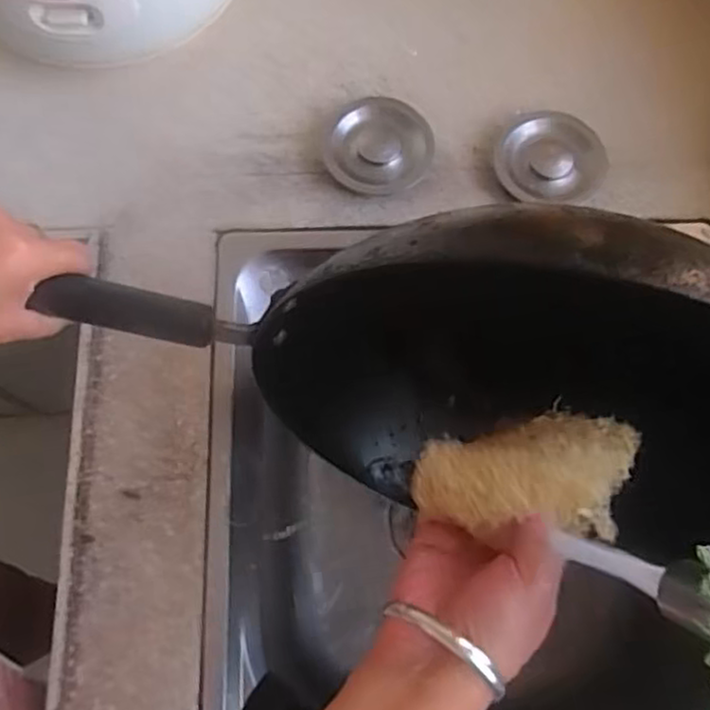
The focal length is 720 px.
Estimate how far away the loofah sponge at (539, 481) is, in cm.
34.0
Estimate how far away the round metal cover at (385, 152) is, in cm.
54.7
